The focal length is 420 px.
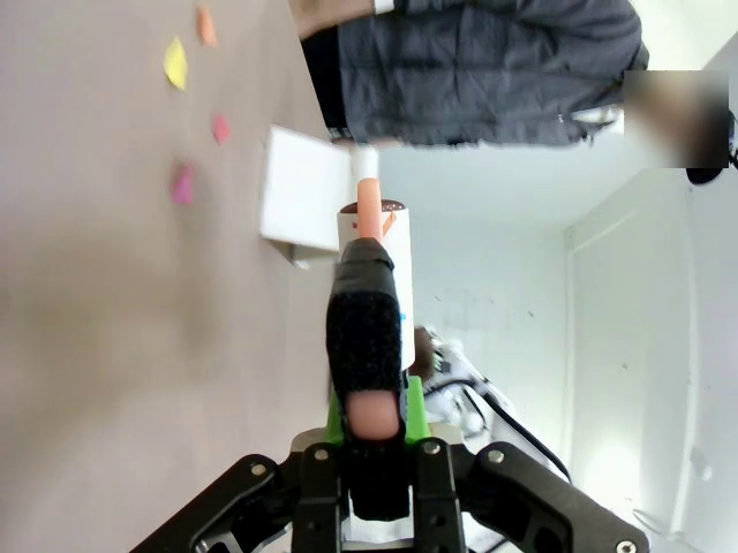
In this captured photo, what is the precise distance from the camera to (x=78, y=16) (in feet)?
0.340

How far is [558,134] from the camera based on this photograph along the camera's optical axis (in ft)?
2.486

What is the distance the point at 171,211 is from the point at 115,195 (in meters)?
0.051

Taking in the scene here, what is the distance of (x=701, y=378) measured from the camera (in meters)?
1.951

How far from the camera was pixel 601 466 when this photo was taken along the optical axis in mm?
2924

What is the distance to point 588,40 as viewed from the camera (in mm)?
537

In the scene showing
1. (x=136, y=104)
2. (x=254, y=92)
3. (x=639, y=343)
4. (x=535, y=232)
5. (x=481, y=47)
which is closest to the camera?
(x=136, y=104)

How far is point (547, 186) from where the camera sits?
3.342 metres

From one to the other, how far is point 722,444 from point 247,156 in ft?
8.712

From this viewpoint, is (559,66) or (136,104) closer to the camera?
(136,104)

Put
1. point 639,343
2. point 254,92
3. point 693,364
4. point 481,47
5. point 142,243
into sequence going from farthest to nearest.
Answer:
point 639,343
point 693,364
point 481,47
point 254,92
point 142,243

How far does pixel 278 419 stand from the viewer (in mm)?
434

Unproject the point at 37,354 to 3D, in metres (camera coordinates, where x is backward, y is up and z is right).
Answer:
(-0.114, -0.020, -0.123)

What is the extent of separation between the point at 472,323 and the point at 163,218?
3916mm

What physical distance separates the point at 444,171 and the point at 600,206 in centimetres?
146.3

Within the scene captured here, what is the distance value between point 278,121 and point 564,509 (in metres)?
0.398

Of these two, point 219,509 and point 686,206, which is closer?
point 219,509

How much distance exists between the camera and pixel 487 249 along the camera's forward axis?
13.136ft

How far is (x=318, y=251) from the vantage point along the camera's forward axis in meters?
0.443

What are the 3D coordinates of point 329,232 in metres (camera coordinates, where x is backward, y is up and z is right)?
(-0.379, 0.061, -0.045)

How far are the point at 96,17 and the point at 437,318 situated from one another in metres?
3.974

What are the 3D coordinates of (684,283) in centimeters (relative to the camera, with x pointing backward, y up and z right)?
(-218.9, 9.0, 198.5)

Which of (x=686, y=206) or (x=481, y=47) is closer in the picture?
(x=481, y=47)
